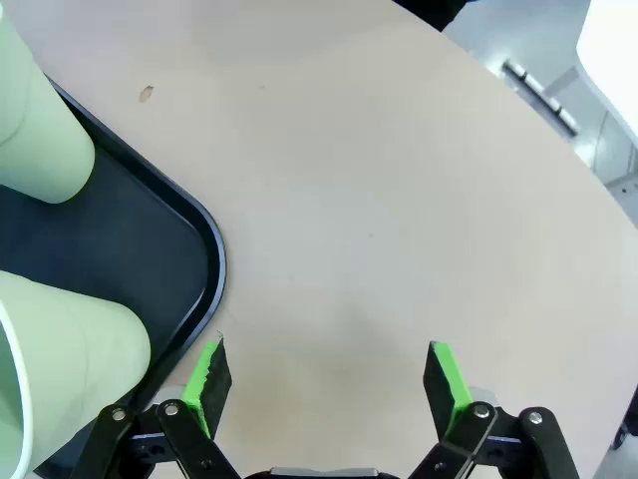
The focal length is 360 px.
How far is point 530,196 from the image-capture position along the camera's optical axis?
0.288m

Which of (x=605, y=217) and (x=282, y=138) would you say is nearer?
(x=282, y=138)

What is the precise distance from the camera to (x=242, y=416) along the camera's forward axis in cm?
23.2

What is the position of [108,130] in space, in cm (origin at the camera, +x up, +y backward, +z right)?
(9.7, -24.2, -16.9)

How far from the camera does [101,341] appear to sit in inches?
5.98

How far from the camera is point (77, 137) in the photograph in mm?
211

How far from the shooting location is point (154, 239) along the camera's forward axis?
0.241 metres

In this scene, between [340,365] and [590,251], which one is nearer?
[340,365]

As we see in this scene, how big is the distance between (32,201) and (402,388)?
0.332 meters

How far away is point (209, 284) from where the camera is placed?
9.45 inches

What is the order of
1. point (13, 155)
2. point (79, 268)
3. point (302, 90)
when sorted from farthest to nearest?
point (302, 90) → point (79, 268) → point (13, 155)

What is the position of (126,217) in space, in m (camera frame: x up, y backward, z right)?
(0.026, -0.241, -0.144)

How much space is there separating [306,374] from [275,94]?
21.5 cm

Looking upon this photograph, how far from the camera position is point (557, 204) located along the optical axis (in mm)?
293

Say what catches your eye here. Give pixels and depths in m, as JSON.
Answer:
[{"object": "tray", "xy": [204, 270], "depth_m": 0.243}]

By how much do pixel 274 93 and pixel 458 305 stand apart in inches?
8.72

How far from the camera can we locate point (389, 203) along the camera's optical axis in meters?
0.269

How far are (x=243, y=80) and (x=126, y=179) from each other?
12.3 centimetres
